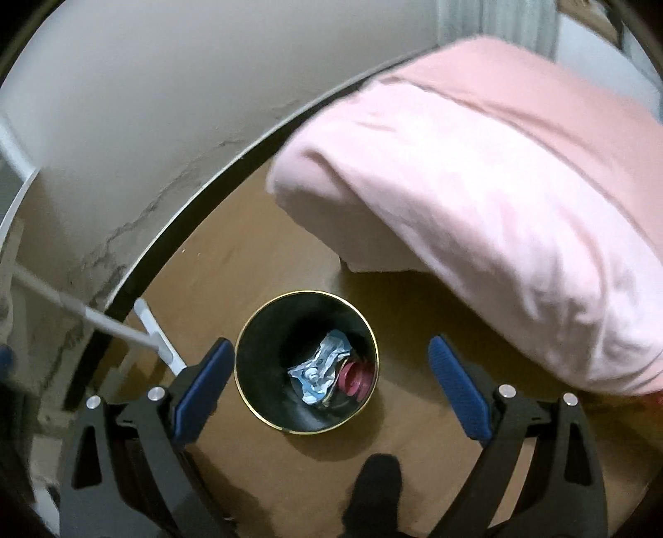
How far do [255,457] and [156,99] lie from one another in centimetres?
104.0

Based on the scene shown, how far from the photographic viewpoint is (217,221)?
86.5 cm

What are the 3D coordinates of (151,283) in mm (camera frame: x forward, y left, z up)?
(783, 684, -43)

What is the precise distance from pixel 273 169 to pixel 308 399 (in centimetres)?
48.1

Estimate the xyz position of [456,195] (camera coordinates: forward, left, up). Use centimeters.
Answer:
(24.1, -13.2, 8.2)

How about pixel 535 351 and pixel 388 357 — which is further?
pixel 388 357

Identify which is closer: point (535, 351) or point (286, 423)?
point (535, 351)

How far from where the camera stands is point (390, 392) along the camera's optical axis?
1.813ft

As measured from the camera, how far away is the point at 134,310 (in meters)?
0.731

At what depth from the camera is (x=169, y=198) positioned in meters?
0.717

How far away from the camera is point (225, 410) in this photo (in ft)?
1.861

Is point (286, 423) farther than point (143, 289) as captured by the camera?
No

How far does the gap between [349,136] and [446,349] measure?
0.297 meters

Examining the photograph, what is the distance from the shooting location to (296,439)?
522 mm

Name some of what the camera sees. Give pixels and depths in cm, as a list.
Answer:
- crumpled blue-white wrapper (321, 368): 52.6 cm
- pink blanket (497, 187): 24.8 cm
- dark baseboard (189, 209): 80.6 cm

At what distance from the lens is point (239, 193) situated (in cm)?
91.7

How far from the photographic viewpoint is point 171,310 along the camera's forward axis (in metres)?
0.720

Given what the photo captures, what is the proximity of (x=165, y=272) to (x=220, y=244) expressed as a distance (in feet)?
0.821
